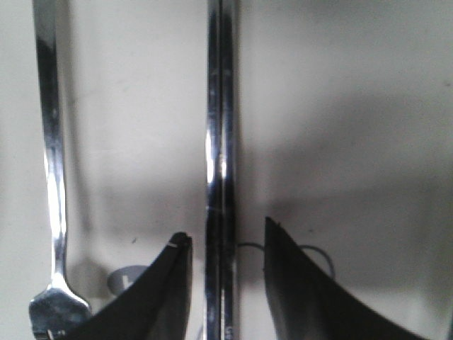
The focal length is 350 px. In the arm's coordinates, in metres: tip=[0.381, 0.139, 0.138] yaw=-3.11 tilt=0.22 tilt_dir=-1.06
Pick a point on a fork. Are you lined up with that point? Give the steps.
Fork: pixel (57, 309)
Going straight down, the gripper lands at: (237, 239)
Error right in the picture ≈ -0.065 m
Error up in the picture ≈ -0.021 m
Picture right, in the arm's axes = (cos(yaw), sin(yaw)) = (cos(-3.11), sin(-3.11)) = (-1.000, -0.032)
Picture up, in the arm's axes = (-sin(yaw), cos(yaw)) = (0.032, -1.000)
Move = error right × picture right + error up × picture up = -0.065 × (-1.000, -0.032) + (-0.021) × (0.032, -1.000) = (0.064, 0.023) m
New position = tip + move = (0.381, 0.139) + (0.064, 0.023) = (0.445, 0.162) m
Distance to move = √(0.064² + 0.023²) = 0.068 m
Lined up (within 0.02 m)? 0.068 ≥ 0.02, so no
